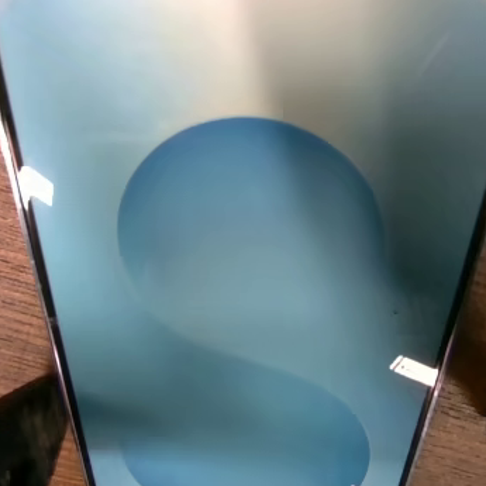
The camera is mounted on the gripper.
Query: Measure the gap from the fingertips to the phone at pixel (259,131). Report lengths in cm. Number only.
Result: 5.6
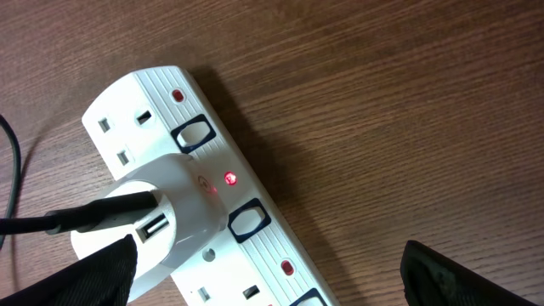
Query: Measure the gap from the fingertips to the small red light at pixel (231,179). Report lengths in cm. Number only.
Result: 6.0
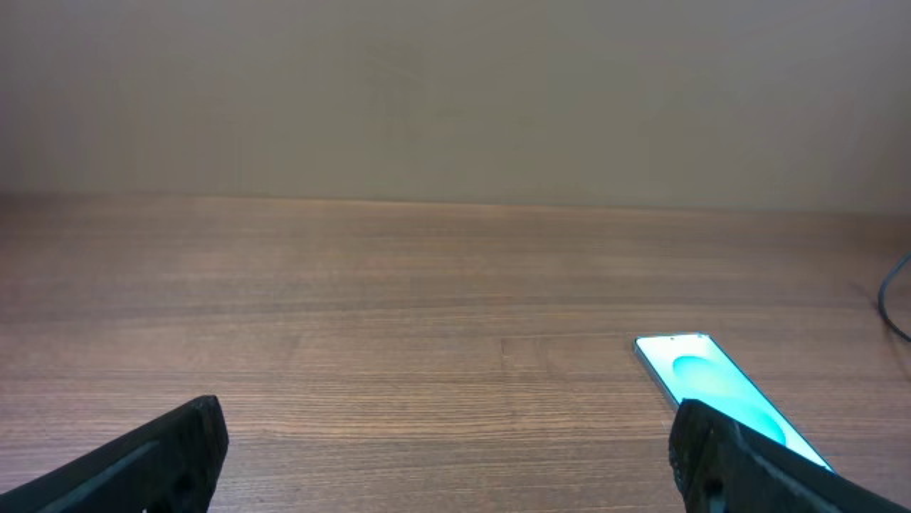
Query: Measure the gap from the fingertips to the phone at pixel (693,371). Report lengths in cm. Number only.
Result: 32.2
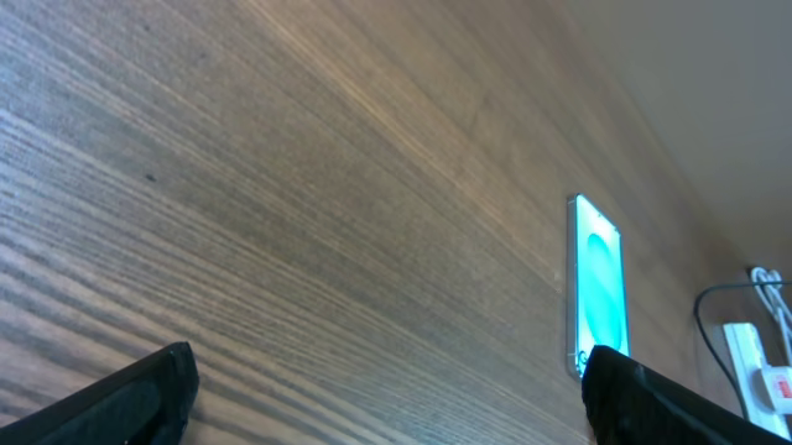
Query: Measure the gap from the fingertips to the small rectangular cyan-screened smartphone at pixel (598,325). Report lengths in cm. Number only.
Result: 23.0
